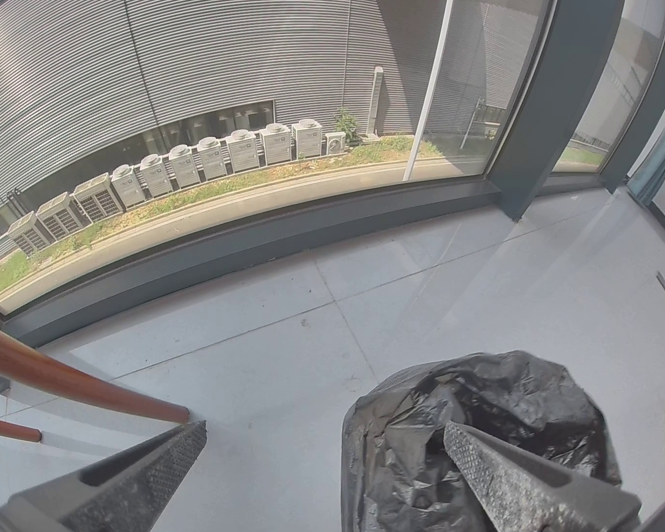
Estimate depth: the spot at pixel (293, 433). approximately 12.5 inches
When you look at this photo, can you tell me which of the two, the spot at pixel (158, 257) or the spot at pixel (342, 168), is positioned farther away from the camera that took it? the spot at pixel (342, 168)
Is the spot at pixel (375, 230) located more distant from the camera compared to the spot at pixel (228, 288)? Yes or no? yes
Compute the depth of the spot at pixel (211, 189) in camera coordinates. approximately 17.4 inches
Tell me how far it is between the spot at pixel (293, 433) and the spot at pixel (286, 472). approximately 2.3 inches
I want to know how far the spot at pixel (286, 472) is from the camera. approximately 11.0 inches
